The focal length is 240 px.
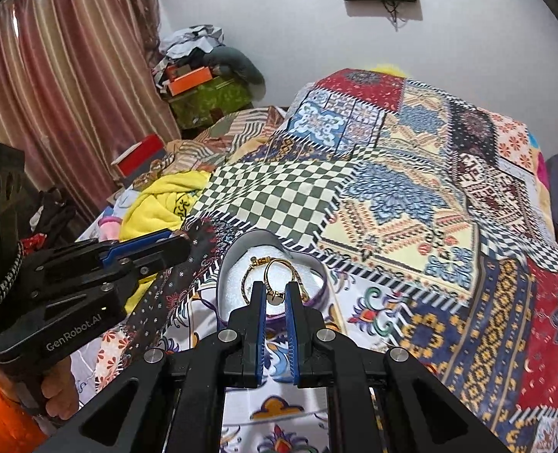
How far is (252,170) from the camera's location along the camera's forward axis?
37.5 centimetres

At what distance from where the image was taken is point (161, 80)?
4.481ft

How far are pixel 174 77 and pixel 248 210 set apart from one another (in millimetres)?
1510

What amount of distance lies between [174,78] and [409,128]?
147.7cm

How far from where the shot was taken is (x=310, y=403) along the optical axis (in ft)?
0.473

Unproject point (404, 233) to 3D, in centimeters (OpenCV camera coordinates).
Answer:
(12.5, 0.6, 21.4)

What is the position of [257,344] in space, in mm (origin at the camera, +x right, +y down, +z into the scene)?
(-7, 41, 74)

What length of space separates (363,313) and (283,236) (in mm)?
123

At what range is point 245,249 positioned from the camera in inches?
9.34

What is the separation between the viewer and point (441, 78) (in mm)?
863

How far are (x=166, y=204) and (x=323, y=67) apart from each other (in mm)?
1308

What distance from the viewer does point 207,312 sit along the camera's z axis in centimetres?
22.0

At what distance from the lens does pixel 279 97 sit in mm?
1553

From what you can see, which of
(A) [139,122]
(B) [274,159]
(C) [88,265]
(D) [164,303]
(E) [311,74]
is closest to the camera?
(C) [88,265]

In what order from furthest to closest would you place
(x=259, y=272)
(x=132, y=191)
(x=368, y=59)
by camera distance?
(x=368, y=59)
(x=132, y=191)
(x=259, y=272)

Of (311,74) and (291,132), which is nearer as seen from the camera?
(291,132)

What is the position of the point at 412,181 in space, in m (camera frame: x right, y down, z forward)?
(0.190, -0.065, 0.295)

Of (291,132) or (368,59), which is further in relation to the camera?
(368,59)

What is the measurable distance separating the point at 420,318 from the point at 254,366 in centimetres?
17.3

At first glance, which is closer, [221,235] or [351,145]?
[221,235]

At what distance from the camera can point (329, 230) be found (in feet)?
0.824

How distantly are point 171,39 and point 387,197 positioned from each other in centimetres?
181.4

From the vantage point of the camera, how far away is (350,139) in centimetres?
50.6
